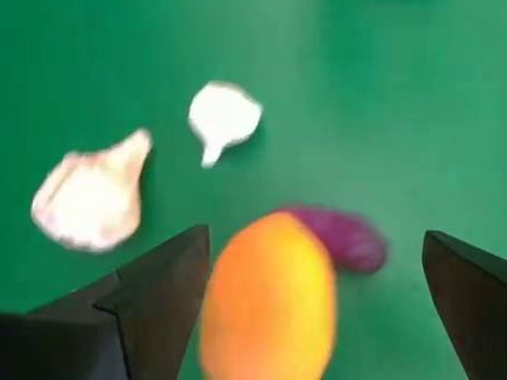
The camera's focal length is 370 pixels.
[request] Tell me if the orange-yellow fruit at (268, 306) is on the right or left side of the gripper as shown in the photo.
[reply] left
[request] Toward which side of the image, left or right, must the garlic bulb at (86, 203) move to be horizontally centred?
[reply] right
[request] Tell me whether the garlic bulb needs to go down or up in the image to reach the orange-yellow fruit at (268, 306).
[reply] down
[request] Moving forward 9 cm, would the gripper's fingertips stop short of the garlic bulb?
[reply] no
